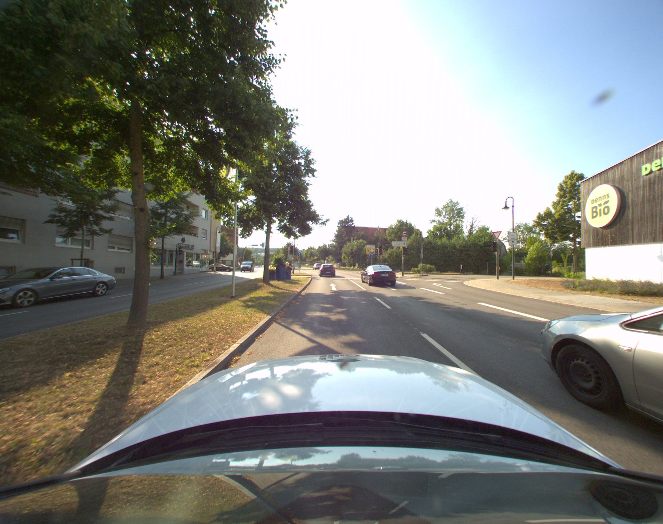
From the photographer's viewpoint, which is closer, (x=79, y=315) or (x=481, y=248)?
(x=79, y=315)

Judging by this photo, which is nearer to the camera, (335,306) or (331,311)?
(331,311)

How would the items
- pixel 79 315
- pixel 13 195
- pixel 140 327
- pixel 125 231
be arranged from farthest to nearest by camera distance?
pixel 125 231
pixel 13 195
pixel 79 315
pixel 140 327

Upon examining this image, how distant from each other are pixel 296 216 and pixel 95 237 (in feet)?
49.8

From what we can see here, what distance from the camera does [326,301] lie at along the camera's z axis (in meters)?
9.97

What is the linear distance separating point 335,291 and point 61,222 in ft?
52.0

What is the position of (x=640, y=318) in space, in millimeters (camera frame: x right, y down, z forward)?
(3001, 562, 2445)

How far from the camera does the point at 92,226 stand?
1512 centimetres

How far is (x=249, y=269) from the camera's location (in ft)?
141

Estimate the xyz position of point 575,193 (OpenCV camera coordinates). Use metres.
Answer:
(22.13, -6.17, 22.97)

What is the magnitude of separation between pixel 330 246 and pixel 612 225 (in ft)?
185

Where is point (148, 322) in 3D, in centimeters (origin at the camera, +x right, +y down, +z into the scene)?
(-410, 134, 543)

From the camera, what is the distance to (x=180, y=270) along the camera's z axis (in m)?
29.3

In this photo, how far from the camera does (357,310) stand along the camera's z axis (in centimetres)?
782

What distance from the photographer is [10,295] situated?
29.2 ft

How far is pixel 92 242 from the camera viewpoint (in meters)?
17.9

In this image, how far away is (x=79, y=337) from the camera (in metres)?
4.44

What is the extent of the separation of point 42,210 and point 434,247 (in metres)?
45.6

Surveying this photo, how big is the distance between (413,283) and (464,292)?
5208 millimetres

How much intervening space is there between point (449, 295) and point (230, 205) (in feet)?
32.2

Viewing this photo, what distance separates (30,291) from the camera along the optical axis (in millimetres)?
9108

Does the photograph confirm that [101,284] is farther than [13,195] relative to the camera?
No

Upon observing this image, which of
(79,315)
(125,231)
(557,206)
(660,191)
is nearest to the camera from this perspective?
(79,315)
